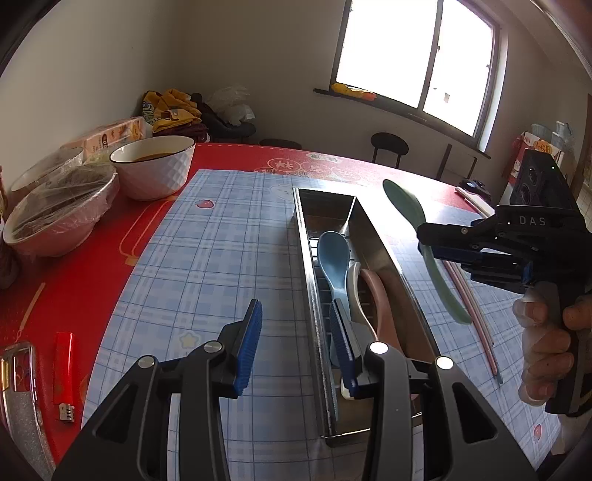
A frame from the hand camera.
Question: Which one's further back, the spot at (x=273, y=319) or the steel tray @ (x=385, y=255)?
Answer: steel tray @ (x=385, y=255)

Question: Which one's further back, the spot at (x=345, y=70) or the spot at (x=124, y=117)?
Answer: spot at (x=345, y=70)

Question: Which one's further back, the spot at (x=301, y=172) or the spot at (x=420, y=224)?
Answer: spot at (x=301, y=172)

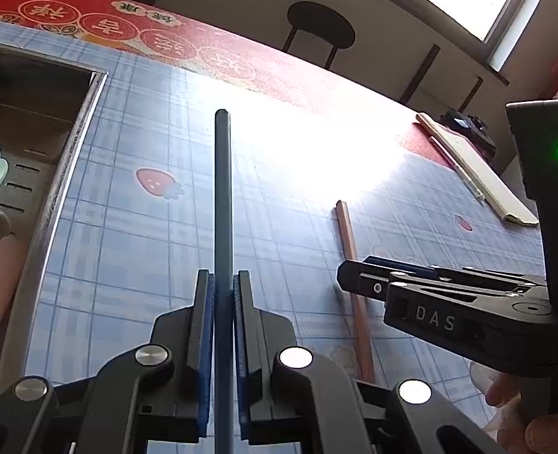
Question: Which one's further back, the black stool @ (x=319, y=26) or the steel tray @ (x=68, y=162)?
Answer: black stool

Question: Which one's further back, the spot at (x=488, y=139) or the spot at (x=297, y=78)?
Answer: spot at (x=488, y=139)

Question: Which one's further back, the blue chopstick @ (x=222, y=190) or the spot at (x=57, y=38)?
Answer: spot at (x=57, y=38)

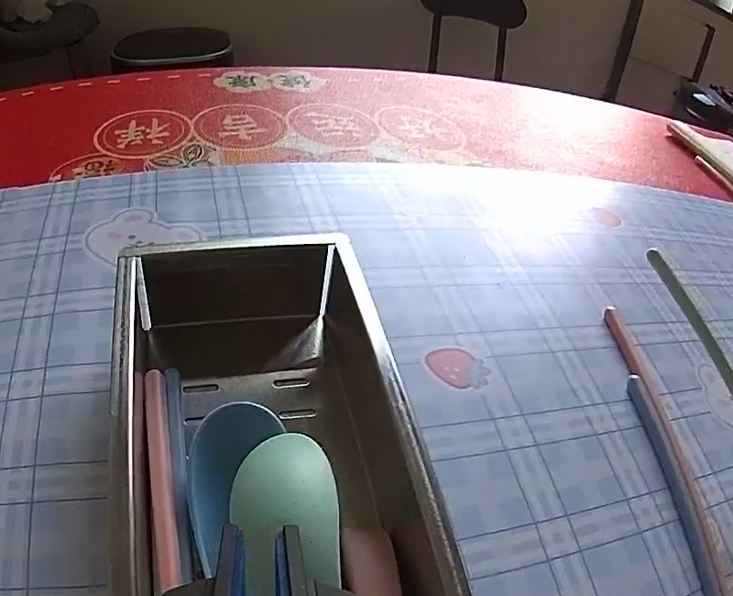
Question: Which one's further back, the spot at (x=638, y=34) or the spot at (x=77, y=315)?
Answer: spot at (x=638, y=34)

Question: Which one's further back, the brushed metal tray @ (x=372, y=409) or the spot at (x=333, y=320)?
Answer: spot at (x=333, y=320)

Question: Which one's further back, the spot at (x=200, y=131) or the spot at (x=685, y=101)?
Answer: spot at (x=685, y=101)

